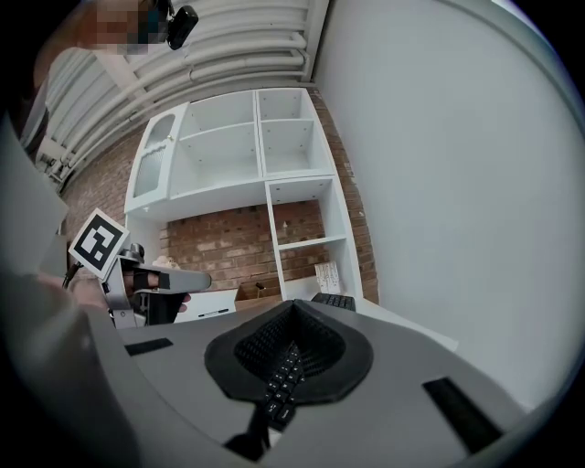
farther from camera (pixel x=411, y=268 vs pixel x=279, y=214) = Pixel x=279, y=214.
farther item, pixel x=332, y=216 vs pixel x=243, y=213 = Pixel x=243, y=213.
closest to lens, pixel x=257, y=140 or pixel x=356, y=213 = Pixel x=257, y=140.
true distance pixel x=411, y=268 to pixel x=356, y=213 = 475 millimetres.
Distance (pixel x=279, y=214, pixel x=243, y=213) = 213 millimetres.
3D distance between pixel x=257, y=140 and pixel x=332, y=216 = 477 millimetres.
